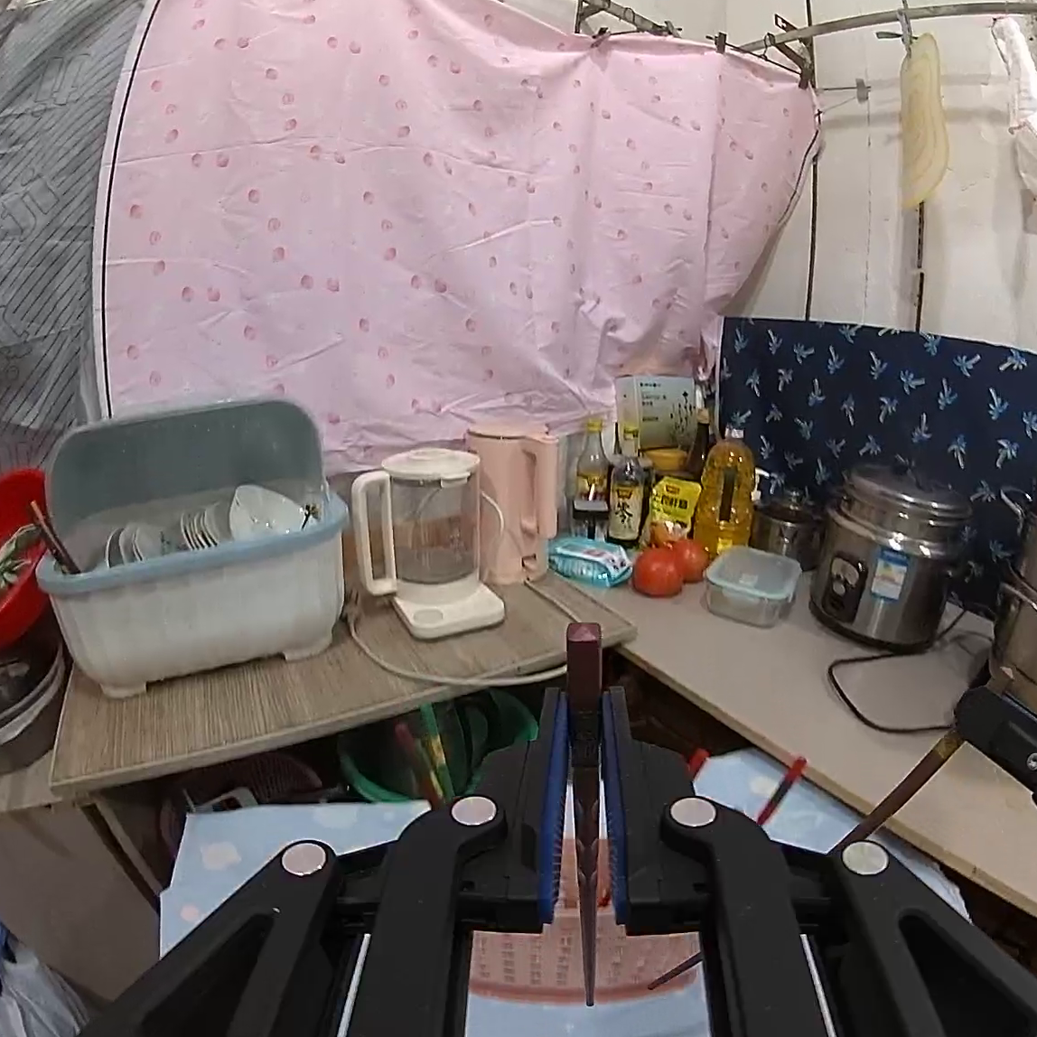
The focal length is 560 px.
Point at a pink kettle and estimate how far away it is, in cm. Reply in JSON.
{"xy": [518, 506], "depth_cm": 85.0}
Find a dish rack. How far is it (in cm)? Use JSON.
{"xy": [193, 567], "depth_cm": 49.2}
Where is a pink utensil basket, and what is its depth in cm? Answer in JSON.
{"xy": [528, 961], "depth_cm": 31.2}
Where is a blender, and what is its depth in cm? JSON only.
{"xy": [428, 550], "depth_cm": 75.4}
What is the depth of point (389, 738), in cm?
81.3
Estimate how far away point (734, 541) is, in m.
1.041
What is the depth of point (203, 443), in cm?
63.3
